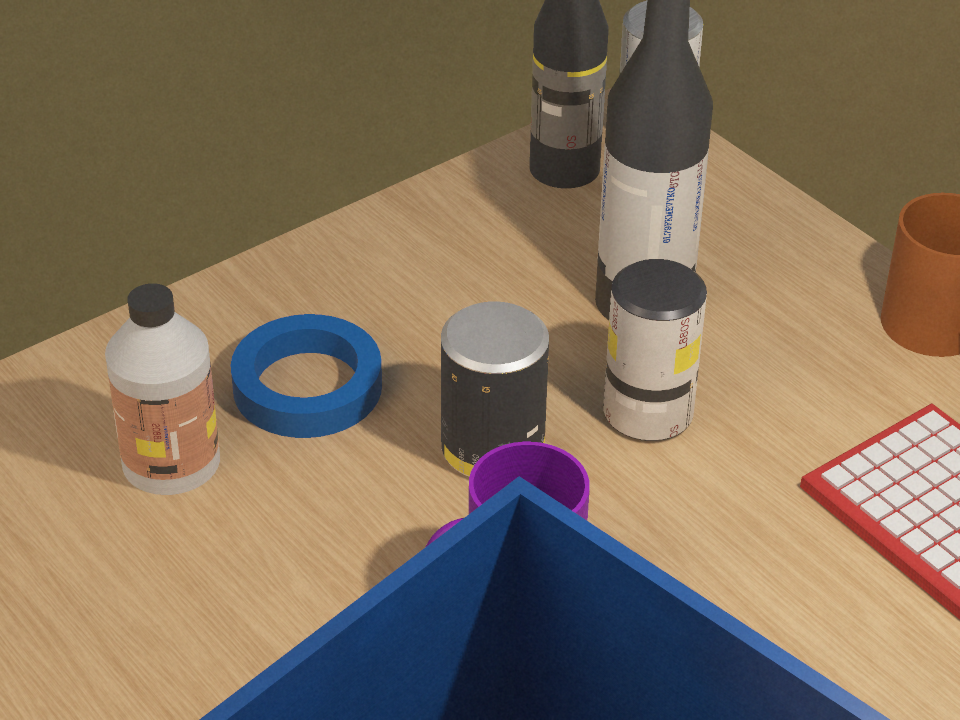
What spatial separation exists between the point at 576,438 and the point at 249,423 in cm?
23.8

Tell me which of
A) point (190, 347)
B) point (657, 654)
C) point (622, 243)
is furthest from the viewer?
point (622, 243)

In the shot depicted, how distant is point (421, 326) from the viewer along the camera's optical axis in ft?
5.031

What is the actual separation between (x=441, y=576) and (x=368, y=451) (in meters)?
0.371

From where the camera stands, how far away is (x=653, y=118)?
140.6cm

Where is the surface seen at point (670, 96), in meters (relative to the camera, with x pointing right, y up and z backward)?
(0.134, 0.185, -1.401)

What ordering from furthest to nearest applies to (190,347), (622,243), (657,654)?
(622,243) > (190,347) > (657,654)

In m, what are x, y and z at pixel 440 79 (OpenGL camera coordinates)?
(-0.060, 0.424, -3.019)

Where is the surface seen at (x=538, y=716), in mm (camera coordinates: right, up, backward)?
(35, -214, -1195)

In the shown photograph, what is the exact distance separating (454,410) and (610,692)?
0.306m

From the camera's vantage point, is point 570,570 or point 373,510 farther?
point 373,510

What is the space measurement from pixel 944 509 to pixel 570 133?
1.505 ft

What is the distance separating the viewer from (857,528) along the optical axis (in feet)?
4.485

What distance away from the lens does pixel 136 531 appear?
4.489 feet

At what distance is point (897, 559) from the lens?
134.3cm

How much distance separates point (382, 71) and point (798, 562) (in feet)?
5.951

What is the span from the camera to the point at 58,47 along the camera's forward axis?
10.089ft

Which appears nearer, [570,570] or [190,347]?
[570,570]

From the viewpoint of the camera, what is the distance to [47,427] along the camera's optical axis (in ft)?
4.741

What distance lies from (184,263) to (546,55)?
1183 millimetres

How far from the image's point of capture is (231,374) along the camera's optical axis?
57.27 inches

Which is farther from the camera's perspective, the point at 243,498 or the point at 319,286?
the point at 319,286

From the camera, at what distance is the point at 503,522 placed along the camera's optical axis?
1091mm
